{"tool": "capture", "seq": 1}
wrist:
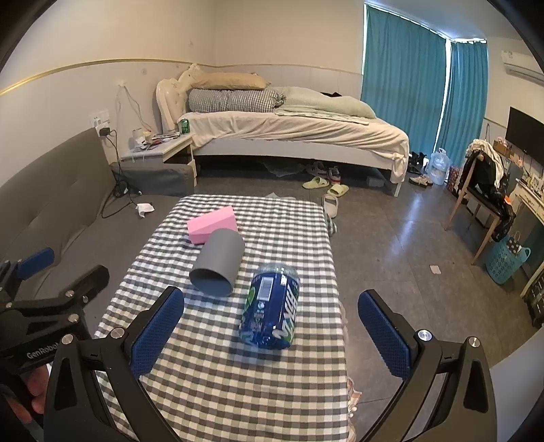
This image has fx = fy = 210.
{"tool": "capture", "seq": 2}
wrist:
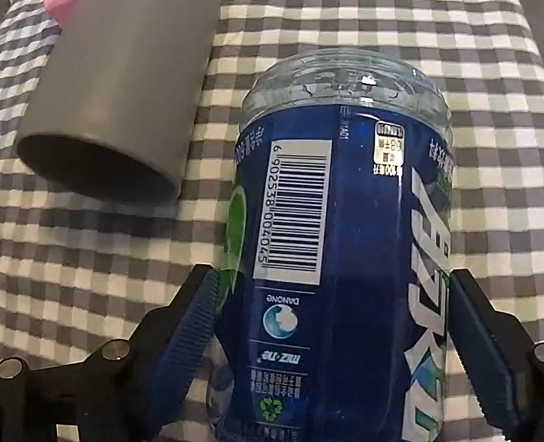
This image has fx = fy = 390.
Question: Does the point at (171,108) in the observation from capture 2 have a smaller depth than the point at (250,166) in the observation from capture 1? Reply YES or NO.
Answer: YES

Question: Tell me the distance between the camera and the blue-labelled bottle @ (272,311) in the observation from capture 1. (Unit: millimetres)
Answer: Approx. 236 mm

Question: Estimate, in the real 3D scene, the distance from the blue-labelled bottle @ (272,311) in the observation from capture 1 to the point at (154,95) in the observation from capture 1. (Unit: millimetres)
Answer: Approx. 1914 mm

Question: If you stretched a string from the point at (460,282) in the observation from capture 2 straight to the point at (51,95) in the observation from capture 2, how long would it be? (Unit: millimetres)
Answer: Approx. 142 mm

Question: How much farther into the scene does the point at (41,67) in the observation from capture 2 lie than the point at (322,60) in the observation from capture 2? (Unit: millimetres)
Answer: Approx. 115 mm

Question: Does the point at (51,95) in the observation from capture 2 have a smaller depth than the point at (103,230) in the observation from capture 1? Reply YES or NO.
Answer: YES

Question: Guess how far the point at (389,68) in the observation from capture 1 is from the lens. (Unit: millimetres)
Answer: Approx. 2095 mm

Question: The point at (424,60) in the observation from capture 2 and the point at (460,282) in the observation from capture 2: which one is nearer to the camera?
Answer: The point at (460,282) in the observation from capture 2

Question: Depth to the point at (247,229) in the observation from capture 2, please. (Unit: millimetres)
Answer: Approx. 98 mm

